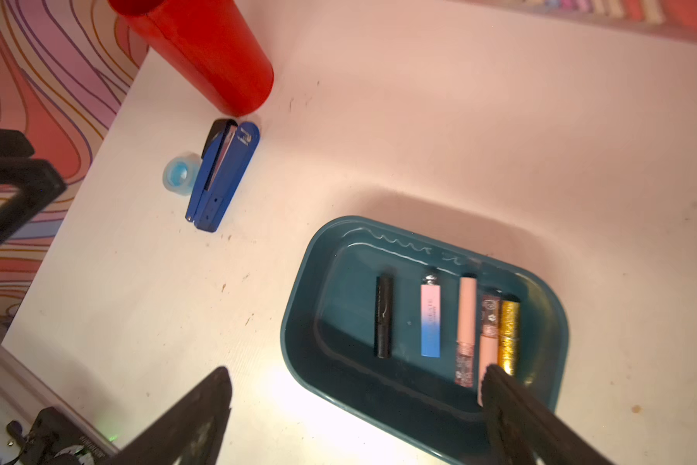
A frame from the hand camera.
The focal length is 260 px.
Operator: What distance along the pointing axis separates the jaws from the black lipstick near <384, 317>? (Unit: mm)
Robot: 166
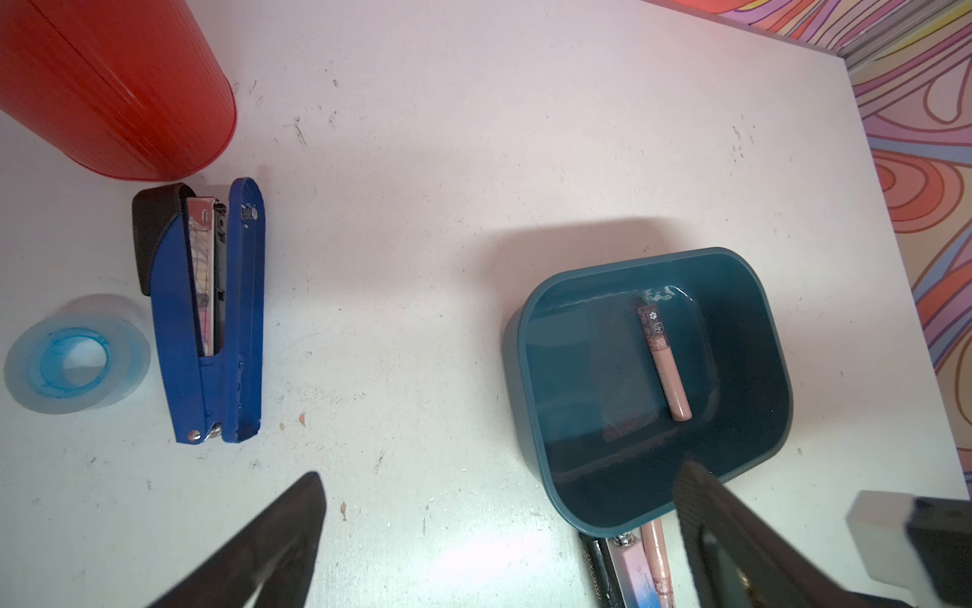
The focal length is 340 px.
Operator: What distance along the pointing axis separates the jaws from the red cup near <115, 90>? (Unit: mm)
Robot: 127
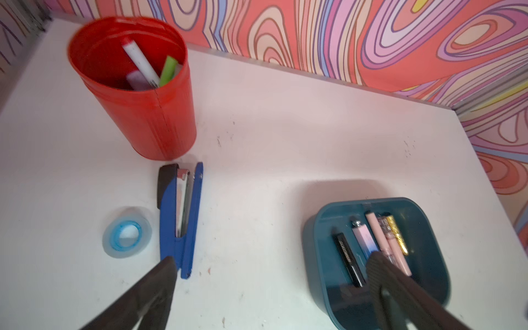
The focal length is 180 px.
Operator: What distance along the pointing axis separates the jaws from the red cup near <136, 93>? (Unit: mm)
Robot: 120
